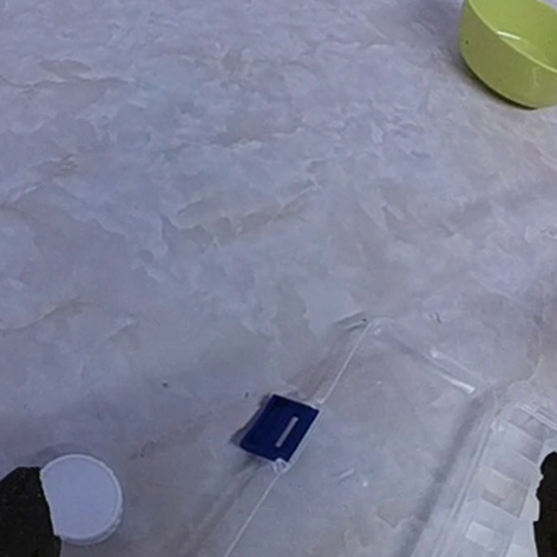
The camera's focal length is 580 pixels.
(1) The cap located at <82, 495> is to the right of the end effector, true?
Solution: no
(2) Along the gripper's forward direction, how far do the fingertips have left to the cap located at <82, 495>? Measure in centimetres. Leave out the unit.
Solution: 4.4
